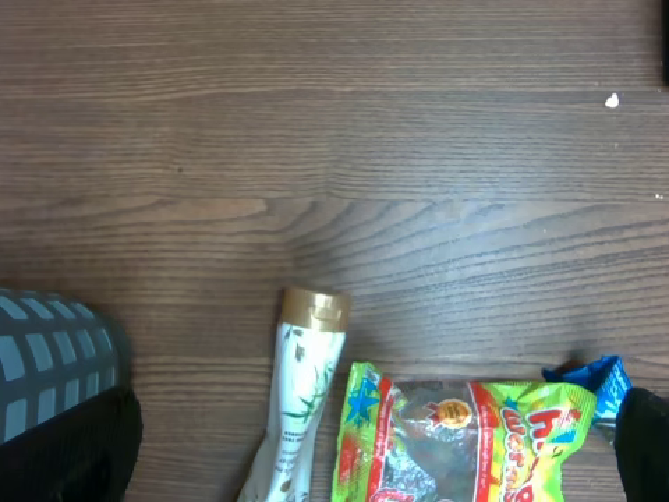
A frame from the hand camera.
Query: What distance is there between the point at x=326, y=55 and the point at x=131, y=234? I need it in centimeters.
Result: 21.1 centimetres
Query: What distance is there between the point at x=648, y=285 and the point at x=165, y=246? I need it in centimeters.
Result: 38.2 centimetres
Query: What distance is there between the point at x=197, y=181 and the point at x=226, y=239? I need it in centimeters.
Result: 5.1 centimetres
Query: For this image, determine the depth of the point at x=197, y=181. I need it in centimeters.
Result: 36.8 centimetres
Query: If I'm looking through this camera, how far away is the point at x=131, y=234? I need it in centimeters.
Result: 36.9 centimetres
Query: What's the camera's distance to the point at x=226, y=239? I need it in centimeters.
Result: 36.3 centimetres
